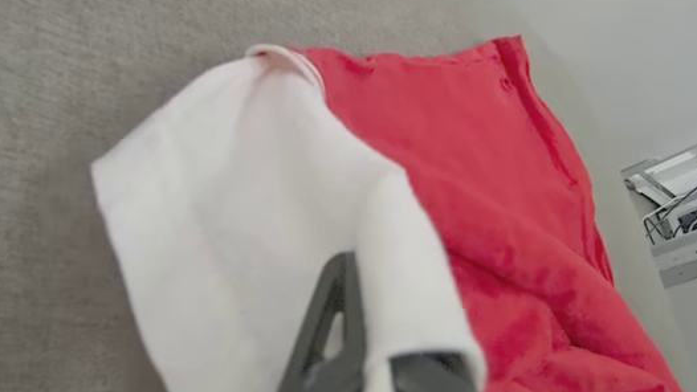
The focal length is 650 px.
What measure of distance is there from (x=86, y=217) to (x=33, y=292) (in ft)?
0.07

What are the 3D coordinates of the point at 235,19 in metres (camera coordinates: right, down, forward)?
(-0.037, -0.058, 0.215)

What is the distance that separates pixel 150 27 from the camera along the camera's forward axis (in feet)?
0.61

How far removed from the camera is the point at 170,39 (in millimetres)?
189

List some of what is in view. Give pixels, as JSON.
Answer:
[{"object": "red garment", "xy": [510, 244]}]

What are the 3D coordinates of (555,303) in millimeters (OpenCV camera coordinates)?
(95, 50, 298)

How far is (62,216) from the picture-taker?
0.15 m

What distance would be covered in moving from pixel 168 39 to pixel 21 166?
6.1cm

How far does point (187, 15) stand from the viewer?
198mm

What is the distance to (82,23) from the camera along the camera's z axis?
0.555 ft

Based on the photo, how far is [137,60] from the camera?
0.18 m

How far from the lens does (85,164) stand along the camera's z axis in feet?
0.52

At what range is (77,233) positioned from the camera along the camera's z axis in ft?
0.50
